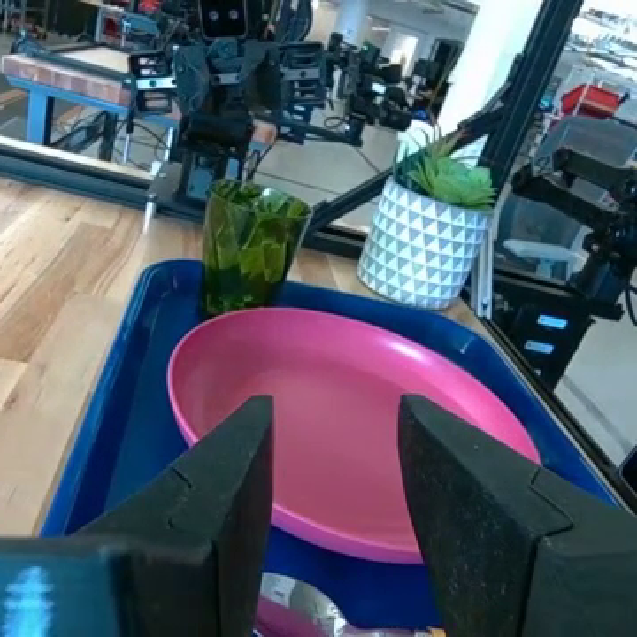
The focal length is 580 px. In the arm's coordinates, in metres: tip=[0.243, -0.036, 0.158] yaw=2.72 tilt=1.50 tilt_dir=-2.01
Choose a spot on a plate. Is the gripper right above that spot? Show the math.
Plate: at (340, 416)
Where the gripper would land: below the image
Error right in the image ≈ 0.069 m
Error up in the image ≈ 0.264 m
Image right, in the arm's axes = (cos(yaw), sin(yaw)) = (cos(2.72), sin(2.72)) = (-0.912, 0.409)
Image up, in the arm's axes = (-sin(yaw), cos(yaw)) = (-0.409, -0.912)
Move = error right * image right + error up * image up = 0.069 * (-0.912, 0.409) + 0.264 * (-0.409, -0.912) = (-0.171, -0.213) m
Target = tip + move = (0.243, -0.036) + (-0.171, -0.213) = (0.072, -0.249) m
Distance to move = sqrt((-0.171)^2 + (-0.213)^2) = 0.273 m
Lined up (within 0.02 m)? 0.273 >= 0.02, so no
